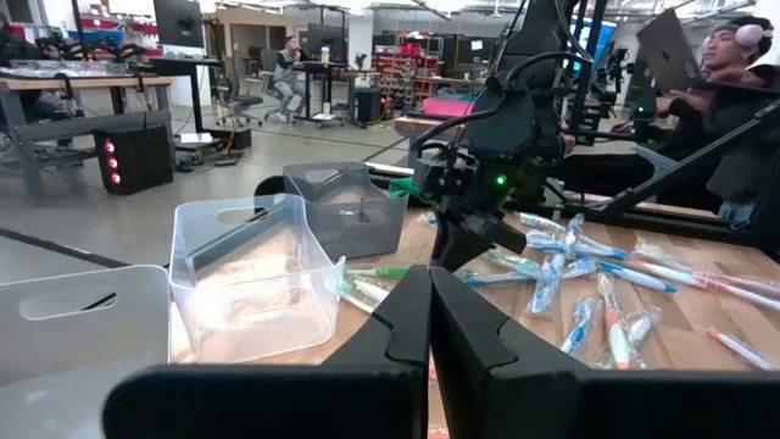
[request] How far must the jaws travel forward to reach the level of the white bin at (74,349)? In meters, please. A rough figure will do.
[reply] 0.15 m
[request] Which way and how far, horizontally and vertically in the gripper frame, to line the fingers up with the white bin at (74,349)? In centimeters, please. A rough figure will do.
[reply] left: 26 cm, down: 14 cm
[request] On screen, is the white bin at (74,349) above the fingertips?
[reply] no
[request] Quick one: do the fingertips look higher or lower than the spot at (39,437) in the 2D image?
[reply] higher
